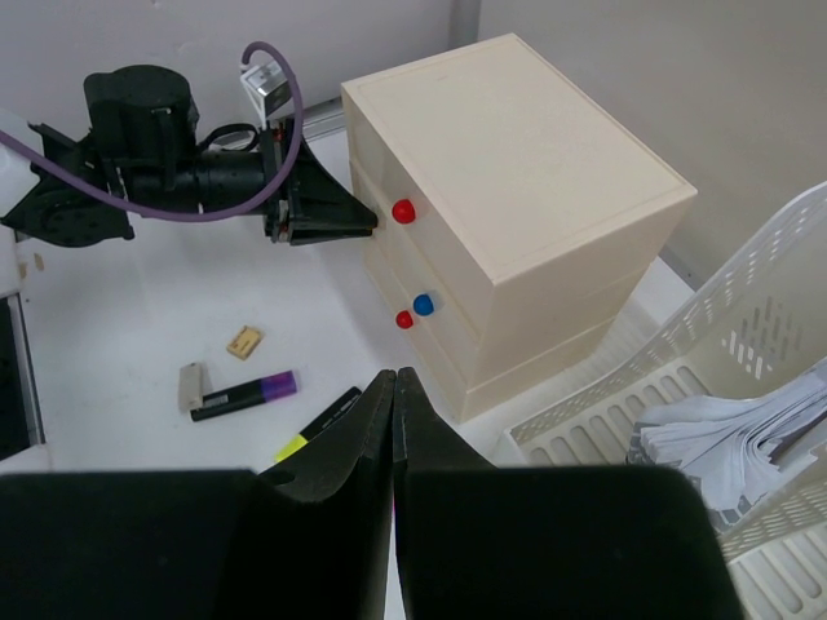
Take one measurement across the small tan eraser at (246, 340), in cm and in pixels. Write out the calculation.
Actual size ~ 3.6 cm
Edges: (234, 356), (256, 329)
Size in pixels = sqrt((256 - 234)**2 + (356 - 329)**2) = 35 px
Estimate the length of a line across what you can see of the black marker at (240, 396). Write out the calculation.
Actual size ~ 10.6 cm
Edges: (190, 412), (295, 381)
Size in pixels = sqrt((295 - 190)**2 + (412 - 381)**2) = 109 px
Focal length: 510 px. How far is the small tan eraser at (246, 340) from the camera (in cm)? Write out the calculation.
Depth = focal length * actual size / size in pixels = 510 * 3.6 / 35 = 52.5 cm
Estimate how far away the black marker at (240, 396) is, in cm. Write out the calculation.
Depth = focal length * actual size / size in pixels = 510 * 10.6 / 109 = 49.6 cm
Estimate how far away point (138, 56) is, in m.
0.664
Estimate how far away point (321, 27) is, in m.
0.764
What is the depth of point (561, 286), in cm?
35.5
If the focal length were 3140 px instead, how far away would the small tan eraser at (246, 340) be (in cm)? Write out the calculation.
Depth = focal length * actual size / size in pixels = 3140 * 3.6 / 35 = 323.0 cm
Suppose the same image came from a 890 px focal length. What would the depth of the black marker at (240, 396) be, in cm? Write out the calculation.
Depth = focal length * actual size / size in pixels = 890 * 10.6 / 109 = 86.6 cm
